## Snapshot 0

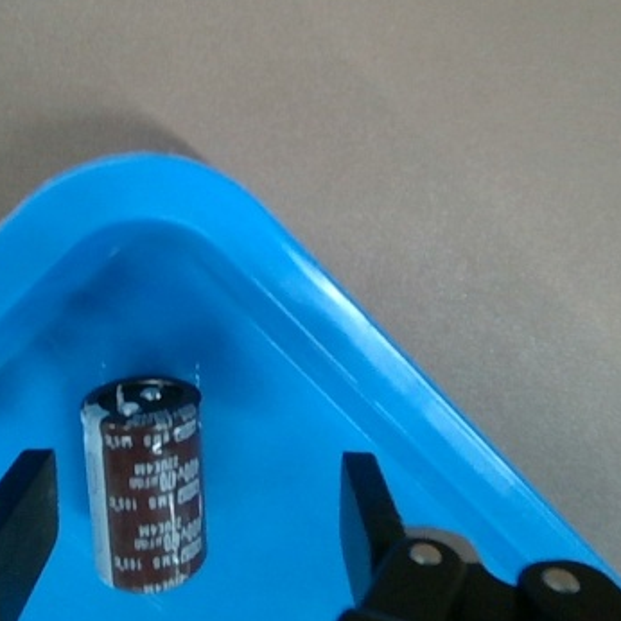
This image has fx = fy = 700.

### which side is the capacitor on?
left

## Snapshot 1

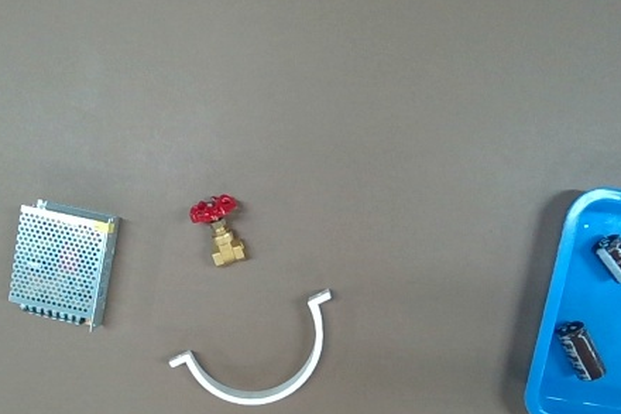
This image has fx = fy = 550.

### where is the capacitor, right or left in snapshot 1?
right

